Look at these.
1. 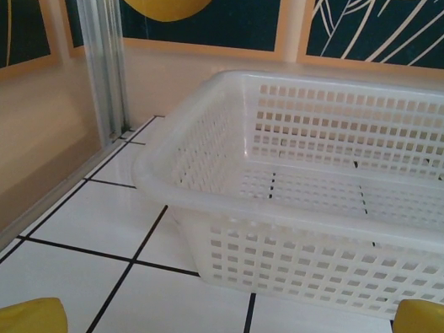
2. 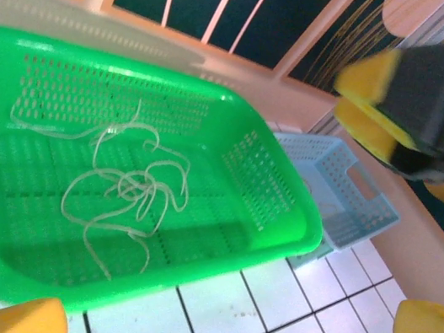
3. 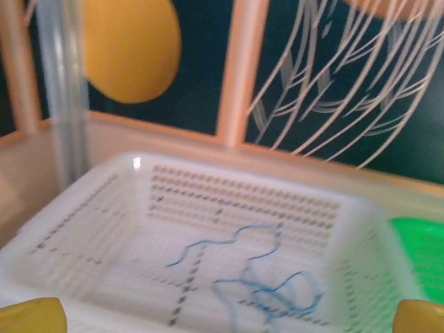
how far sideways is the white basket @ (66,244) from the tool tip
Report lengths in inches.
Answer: Left 6.4 inches
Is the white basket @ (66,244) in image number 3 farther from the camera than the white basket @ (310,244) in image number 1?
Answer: Yes
